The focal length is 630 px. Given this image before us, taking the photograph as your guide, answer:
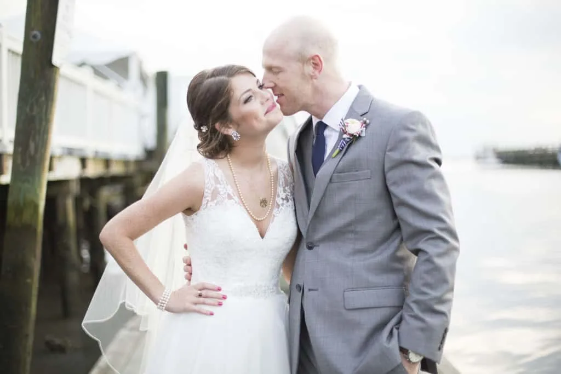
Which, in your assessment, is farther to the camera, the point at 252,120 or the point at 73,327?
the point at 73,327

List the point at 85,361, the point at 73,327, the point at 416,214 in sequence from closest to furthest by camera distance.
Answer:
the point at 416,214 < the point at 85,361 < the point at 73,327

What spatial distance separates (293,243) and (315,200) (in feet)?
1.37

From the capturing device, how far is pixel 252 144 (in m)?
2.79

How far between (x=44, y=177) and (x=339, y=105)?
2612 millimetres

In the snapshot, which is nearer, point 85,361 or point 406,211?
point 406,211

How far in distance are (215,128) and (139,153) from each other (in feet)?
47.6

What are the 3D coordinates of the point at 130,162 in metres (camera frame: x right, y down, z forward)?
(-3.71, -0.61, 15.50)

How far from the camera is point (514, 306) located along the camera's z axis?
13.5 metres

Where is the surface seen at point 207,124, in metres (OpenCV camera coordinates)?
(-0.33, -0.28, 2.80)

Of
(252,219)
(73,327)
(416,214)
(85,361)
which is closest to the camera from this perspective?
(416,214)

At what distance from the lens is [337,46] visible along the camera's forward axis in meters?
2.73

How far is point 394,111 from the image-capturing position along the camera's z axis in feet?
7.97

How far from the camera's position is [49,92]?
13.8 feet

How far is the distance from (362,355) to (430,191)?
671mm

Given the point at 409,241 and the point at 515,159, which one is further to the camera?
the point at 515,159

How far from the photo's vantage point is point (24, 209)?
4.43 metres

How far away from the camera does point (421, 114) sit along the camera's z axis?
2418 mm

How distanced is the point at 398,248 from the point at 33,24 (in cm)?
304

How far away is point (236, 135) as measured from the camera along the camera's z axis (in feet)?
9.04

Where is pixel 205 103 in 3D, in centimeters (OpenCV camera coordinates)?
(-33, -36, 275)

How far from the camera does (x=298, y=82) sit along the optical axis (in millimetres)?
2623

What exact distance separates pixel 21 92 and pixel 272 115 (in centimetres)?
228
